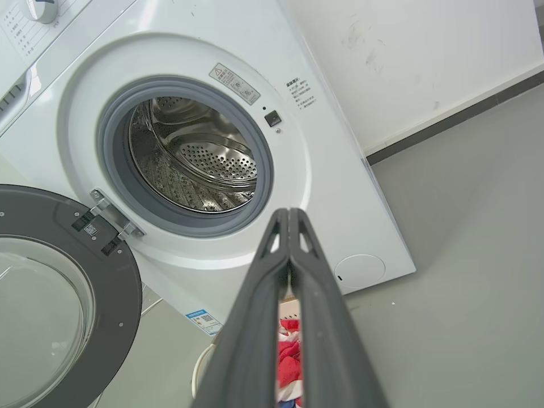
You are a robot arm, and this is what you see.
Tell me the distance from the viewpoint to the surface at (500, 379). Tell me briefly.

Estimated at 418 millimeters.

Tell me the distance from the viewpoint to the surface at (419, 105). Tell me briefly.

Estimated at 968 millimeters.

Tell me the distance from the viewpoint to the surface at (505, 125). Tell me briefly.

Estimated at 840 millimeters.

